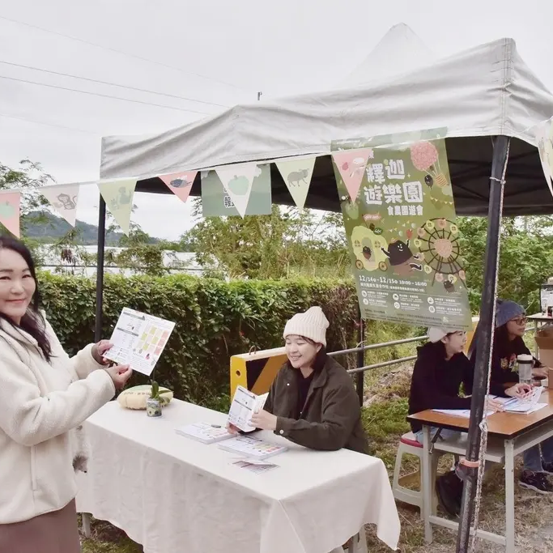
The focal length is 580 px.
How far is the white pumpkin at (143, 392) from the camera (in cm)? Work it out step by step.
Opposite edges: (117, 397), (172, 397)
True size ≈ 32.4 cm
Size in pixels = 172 - 117 = 55 px
Depth = focal length · true size / size in pixels = 580 · 32.4 / 55 = 341.7 cm
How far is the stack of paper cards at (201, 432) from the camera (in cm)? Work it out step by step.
Opposite edges: (177, 430), (232, 437)
True size ≈ 27.2 cm
Size in pixels = √((232 - 177)² + (437 - 430)²) = 55 px
Depth = focal length · true size / size in pixels = 580 · 27.2 / 55 = 286.8 cm
